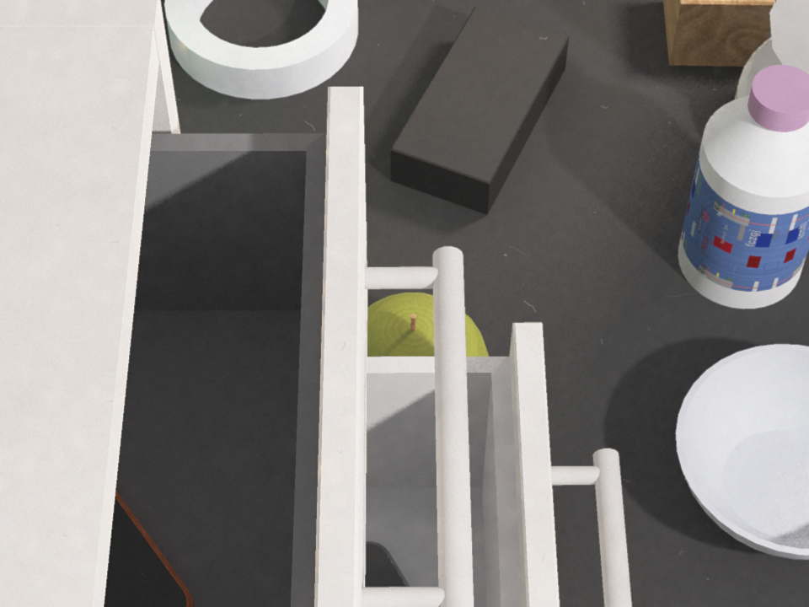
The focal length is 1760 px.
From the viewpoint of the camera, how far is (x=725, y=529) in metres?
0.787

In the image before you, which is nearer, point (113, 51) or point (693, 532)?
point (113, 51)

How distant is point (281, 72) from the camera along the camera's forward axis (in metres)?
0.962

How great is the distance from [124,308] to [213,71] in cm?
45.9

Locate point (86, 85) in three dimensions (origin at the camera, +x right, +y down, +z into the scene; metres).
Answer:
(-0.104, -0.071, 0.577)

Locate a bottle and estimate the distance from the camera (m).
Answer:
[752,195], 0.826 m

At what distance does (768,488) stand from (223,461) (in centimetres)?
29.8

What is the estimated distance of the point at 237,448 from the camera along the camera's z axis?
66.0cm

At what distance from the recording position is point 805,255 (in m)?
0.884

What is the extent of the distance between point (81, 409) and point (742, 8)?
22.05 inches

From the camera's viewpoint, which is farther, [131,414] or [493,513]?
[493,513]

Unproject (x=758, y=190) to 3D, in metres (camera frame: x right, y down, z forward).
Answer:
(0.165, -0.053, 0.824)

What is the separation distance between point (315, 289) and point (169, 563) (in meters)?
0.123

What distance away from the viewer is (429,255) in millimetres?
916

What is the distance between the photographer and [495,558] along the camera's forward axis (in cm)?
70.5

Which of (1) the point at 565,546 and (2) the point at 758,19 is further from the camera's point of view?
(2) the point at 758,19

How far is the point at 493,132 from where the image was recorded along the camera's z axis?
0.929 metres

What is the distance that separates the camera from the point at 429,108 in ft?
3.078
